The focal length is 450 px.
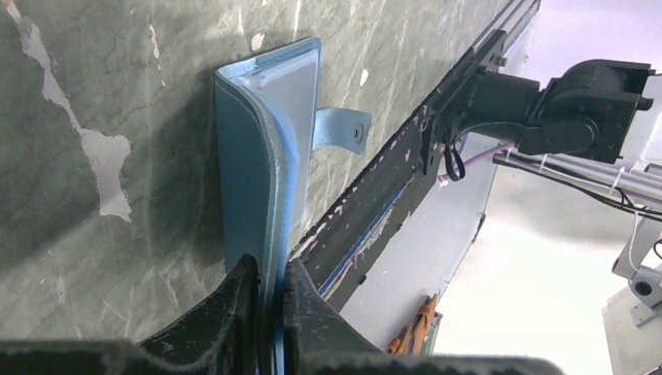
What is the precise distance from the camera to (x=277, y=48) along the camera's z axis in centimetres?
19.7

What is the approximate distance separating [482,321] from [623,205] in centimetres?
38.3

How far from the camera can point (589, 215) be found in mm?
1019

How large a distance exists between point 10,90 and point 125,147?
41mm

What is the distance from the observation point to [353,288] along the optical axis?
38.9 cm

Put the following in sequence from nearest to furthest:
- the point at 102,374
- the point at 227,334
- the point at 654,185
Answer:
1. the point at 102,374
2. the point at 227,334
3. the point at 654,185

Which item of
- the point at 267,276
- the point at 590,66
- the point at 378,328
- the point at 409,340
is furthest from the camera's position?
the point at 409,340

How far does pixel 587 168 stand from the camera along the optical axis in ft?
2.458

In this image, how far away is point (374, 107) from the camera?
310mm

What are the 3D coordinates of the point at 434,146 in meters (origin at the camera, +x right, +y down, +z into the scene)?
(0.096, -0.037, 0.428)

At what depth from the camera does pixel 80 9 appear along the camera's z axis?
4.71 inches

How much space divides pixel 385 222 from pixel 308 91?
0.697 feet

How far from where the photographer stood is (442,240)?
0.684 meters

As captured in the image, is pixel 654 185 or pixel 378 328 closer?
pixel 378 328

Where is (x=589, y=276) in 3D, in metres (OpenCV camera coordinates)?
(0.549, 0.191, 0.984)

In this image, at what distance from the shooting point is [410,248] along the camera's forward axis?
519 millimetres

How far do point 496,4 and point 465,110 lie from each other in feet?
0.408

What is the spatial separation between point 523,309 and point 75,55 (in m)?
1.043

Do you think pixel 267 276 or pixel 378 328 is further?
pixel 378 328

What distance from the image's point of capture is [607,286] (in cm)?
96.4

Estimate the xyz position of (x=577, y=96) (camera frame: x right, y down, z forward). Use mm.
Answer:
(206, -76, 396)

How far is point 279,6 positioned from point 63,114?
0.341 ft

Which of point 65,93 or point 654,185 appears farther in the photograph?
point 654,185
